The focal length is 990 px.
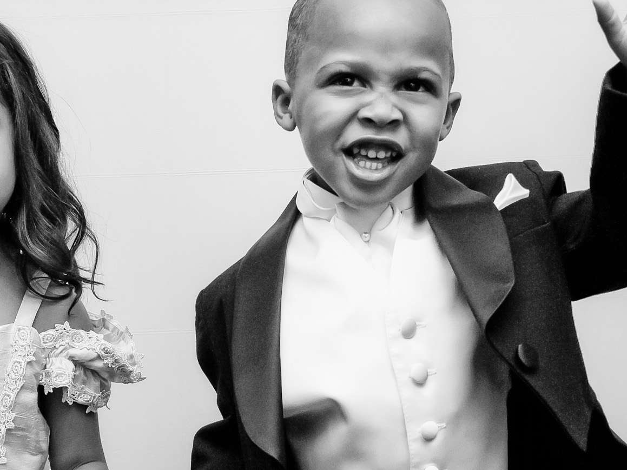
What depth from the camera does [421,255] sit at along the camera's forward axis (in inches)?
43.5

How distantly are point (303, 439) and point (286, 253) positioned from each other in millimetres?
215

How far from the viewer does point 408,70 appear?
104cm

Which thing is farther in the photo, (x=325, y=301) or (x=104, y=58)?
(x=104, y=58)

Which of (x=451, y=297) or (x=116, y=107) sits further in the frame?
(x=116, y=107)

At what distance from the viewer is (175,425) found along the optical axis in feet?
5.93

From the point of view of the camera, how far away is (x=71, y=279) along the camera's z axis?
1236 mm

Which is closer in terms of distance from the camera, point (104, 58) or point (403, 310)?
point (403, 310)

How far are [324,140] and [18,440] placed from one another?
0.52 m

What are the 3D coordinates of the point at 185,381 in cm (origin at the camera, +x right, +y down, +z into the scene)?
(-24, 27, 181)

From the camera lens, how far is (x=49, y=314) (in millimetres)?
1221

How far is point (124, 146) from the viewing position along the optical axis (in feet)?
5.81

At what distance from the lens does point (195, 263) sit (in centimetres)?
180

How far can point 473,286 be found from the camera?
105cm

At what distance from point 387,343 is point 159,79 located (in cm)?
87

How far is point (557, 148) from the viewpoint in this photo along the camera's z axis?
1964mm

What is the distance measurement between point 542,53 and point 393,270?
3.29ft

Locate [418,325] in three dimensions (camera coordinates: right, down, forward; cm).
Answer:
(11, 10, 107)

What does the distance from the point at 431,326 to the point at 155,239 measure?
83cm

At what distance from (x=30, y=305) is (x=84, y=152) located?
610mm

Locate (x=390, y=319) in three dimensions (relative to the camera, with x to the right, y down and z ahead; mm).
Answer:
(82, 91, 1066)
